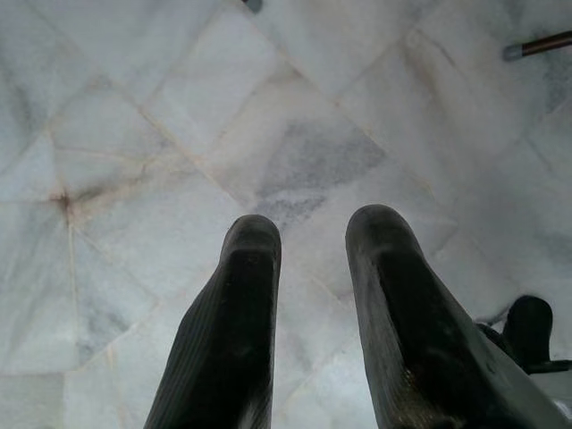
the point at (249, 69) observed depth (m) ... 0.664
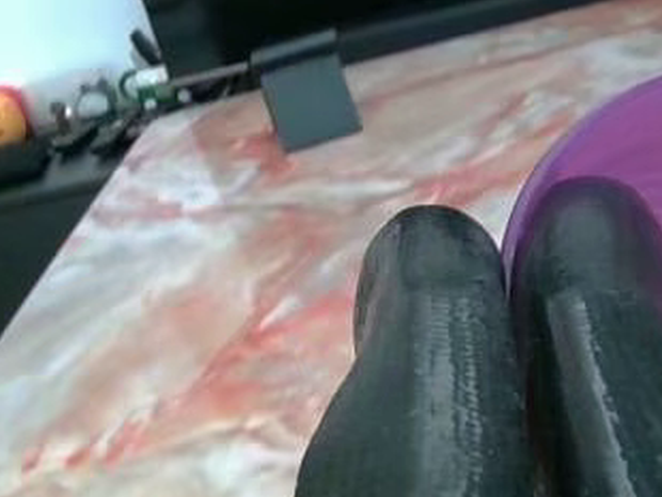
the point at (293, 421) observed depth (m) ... 0.360
